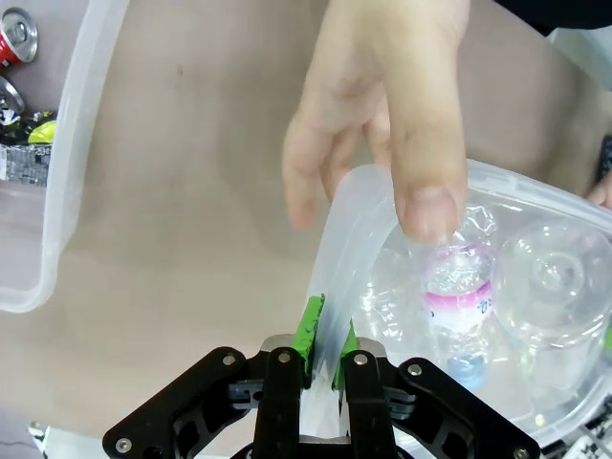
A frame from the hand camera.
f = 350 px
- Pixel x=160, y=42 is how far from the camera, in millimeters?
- 225 millimeters
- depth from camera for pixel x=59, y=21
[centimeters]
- 19.5 centimeters
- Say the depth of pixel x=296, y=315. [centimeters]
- 32.8 centimeters
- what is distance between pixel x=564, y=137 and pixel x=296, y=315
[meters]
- 0.387 meters
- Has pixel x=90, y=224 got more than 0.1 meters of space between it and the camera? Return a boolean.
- true
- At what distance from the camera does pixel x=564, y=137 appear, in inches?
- 13.2 inches
